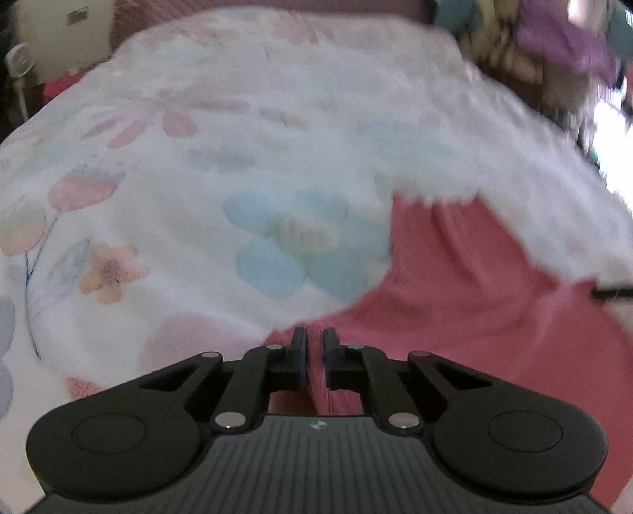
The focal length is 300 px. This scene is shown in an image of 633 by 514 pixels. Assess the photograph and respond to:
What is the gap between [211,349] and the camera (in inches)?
7.19

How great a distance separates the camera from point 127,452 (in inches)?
1.64

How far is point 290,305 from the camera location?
0.226 meters

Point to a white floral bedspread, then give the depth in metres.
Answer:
(237,177), 0.316 metres

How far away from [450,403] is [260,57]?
100.7 centimetres

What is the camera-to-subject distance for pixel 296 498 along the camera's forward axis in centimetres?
3.9

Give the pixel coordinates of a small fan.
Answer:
(17, 63)

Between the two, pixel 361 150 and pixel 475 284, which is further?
pixel 361 150

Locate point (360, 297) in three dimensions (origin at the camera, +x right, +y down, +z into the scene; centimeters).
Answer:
(3.6, 2.7, 23.7)

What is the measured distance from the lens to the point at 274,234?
27.0cm

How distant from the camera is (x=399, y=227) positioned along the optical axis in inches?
10.90

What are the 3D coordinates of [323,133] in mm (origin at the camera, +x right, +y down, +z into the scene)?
(11, -198, 415)

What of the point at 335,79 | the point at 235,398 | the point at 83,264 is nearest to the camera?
the point at 235,398

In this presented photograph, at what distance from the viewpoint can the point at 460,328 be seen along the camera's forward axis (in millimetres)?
210

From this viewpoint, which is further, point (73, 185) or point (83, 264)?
point (73, 185)

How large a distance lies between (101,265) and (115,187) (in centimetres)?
12.6

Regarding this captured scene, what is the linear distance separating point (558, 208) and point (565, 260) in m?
0.148

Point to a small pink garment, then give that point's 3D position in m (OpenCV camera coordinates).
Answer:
(475,284), at (0.146, 0.019, 0.243)

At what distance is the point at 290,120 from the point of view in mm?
429

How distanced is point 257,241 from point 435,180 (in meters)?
0.255
